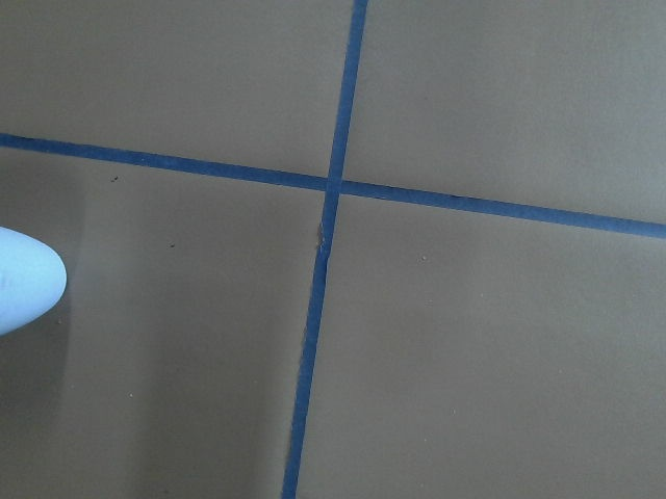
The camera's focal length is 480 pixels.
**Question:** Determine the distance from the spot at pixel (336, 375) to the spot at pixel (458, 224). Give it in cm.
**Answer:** Looks like 14.1 centimetres.

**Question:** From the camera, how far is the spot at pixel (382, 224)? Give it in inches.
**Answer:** Looks like 13.8 inches.

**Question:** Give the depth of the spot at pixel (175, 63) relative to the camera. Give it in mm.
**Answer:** It's 354 millimetres away.

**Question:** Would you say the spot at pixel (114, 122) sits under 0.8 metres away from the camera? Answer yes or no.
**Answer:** yes

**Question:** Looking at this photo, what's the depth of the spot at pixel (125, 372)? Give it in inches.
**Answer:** I'd say 13.7 inches.

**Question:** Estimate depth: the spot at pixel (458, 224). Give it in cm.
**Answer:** Its depth is about 34.9 centimetres.

